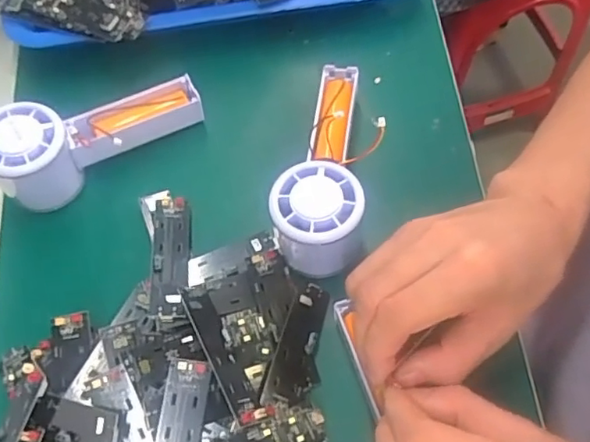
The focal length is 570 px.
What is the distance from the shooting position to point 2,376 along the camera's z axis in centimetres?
36.9

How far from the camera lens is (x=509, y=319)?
0.296m

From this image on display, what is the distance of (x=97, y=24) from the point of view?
0.434 metres

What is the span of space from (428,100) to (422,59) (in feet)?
0.131

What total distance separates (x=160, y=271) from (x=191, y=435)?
0.353ft

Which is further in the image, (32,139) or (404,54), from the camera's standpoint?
(404,54)

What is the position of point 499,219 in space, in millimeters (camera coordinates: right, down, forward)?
(109, -1, 302)

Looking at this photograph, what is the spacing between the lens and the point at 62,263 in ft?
1.335

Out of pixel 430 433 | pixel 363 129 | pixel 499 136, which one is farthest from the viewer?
pixel 499 136

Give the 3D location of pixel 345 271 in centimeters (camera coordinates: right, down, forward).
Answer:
(3.4, 3.4, 37.9)

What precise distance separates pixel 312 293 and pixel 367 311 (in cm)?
9.0

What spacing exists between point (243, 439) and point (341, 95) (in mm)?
241

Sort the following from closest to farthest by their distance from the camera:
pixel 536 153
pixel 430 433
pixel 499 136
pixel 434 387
pixel 430 433
pixel 434 387
pixel 536 153
pixel 499 136

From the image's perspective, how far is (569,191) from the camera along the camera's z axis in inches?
12.69

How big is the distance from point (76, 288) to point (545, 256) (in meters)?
0.309

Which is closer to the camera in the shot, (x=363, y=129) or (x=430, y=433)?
(x=430, y=433)

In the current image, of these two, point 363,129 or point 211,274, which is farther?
point 363,129

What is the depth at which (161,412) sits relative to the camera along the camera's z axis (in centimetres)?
31.4

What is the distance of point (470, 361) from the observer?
11.58 inches

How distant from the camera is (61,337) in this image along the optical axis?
0.352 metres

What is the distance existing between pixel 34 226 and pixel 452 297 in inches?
11.60

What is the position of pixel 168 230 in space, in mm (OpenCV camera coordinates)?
(-86, 7, 391)

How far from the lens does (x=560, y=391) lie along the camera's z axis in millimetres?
377
